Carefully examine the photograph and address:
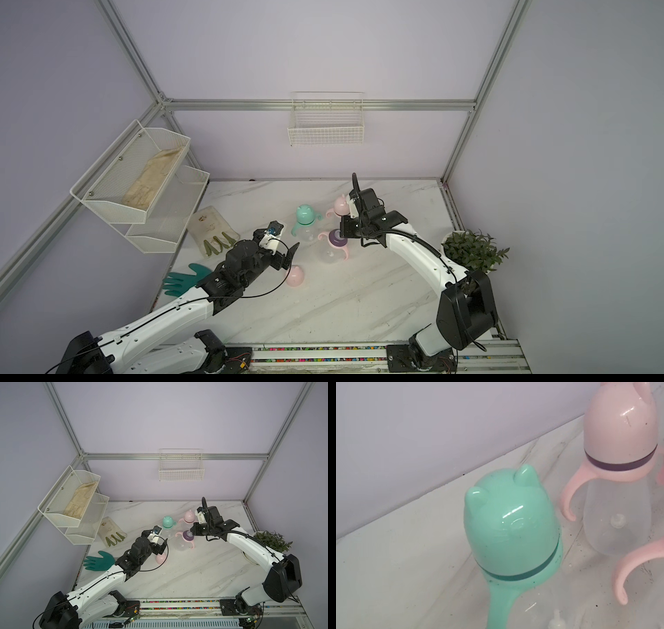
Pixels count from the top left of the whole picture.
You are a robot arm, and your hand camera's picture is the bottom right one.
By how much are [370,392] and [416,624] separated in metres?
0.317

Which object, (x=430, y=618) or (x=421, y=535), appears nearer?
(x=430, y=618)

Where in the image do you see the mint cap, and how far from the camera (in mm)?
(510, 531), 189 mm

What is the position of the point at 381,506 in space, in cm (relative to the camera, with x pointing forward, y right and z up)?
(55.9, -20.5, -0.5)

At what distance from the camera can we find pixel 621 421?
241 millimetres

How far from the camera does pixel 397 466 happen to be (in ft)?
1.775

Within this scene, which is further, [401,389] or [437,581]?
[401,389]

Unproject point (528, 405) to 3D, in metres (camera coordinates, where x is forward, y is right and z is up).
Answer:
(0.588, 0.059, 0.176)

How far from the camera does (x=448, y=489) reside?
0.540 m

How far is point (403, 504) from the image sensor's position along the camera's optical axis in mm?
571

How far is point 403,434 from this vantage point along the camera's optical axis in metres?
0.520

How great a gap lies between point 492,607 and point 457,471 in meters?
0.400

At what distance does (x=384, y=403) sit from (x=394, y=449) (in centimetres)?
6.8

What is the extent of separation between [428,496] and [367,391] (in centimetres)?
16.6

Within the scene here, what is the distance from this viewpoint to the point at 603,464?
0.877 feet

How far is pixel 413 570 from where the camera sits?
0.423m

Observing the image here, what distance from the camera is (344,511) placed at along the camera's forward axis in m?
0.538

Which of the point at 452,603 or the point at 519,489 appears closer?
the point at 519,489
